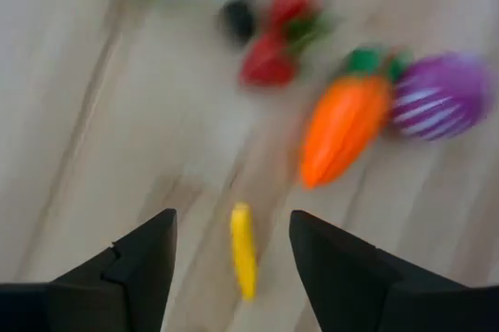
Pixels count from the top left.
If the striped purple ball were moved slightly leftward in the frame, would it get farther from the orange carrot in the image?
no
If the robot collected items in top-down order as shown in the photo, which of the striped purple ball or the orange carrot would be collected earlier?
the striped purple ball
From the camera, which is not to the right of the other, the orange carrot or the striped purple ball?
the orange carrot
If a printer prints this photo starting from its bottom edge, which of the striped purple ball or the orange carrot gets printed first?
the orange carrot
